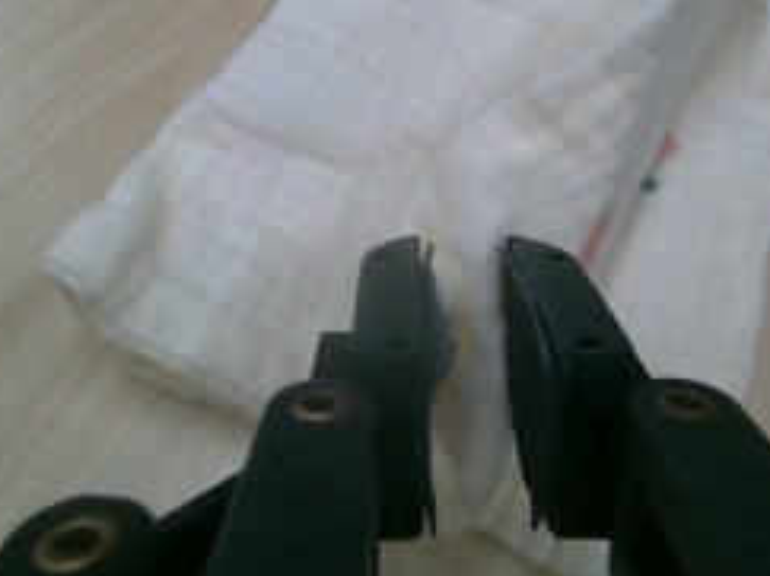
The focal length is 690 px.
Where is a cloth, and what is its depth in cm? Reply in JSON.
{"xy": [529, 17], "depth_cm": 18.7}
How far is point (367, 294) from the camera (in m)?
0.091
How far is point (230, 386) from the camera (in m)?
0.126
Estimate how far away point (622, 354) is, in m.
0.076
